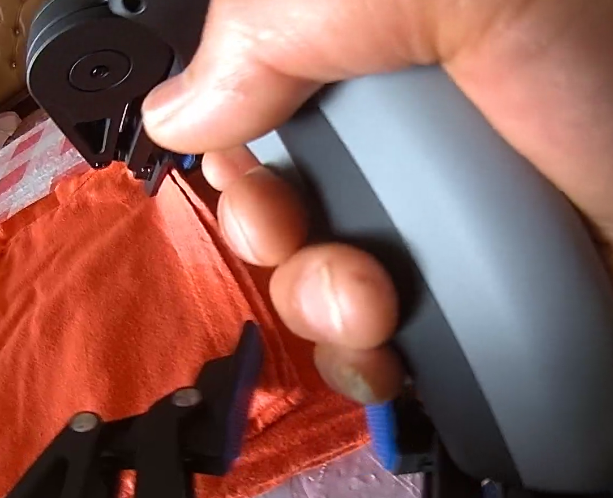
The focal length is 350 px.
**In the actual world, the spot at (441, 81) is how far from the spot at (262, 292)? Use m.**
0.101 m.

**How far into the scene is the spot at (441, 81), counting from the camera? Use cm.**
3.3 cm.

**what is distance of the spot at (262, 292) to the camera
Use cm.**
12.4 cm.

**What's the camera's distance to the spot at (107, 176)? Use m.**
0.172 m.

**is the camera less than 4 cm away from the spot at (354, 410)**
No.

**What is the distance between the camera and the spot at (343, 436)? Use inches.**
3.8 in.

